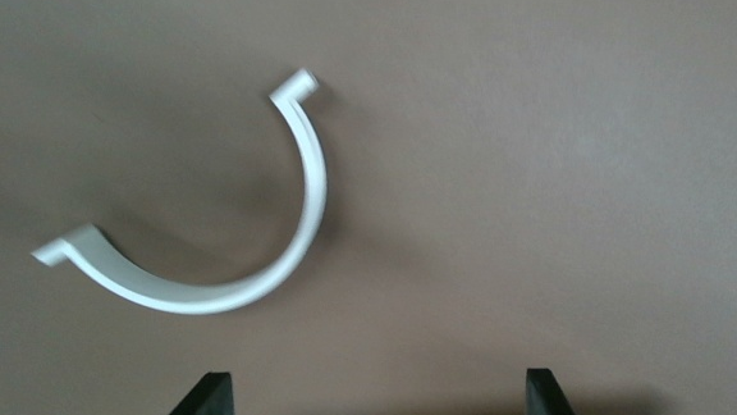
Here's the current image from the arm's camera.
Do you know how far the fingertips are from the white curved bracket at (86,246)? approx. 24 cm
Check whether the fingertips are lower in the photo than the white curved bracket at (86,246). yes
